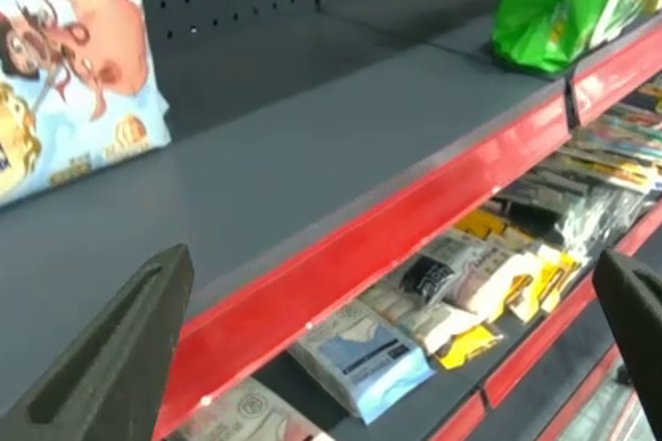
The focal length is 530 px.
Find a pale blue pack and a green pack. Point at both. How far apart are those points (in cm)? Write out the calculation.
Pale blue pack: at (5, 99), depth ≈ 26.6 cm
Green pack: at (551, 24), depth ≈ 41.9 cm
Offset in the image plane ≈ 35.2 cm
Depth offset = 41.9 - 26.6 = 15.3 cm
Distance = sqrt(offset in the image plane^2 + depth offset^2) = sqrt(35.2^2 + 15.3^2) = 38.4 cm
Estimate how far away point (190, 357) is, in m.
0.25
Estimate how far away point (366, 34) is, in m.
0.52
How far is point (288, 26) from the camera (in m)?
0.54
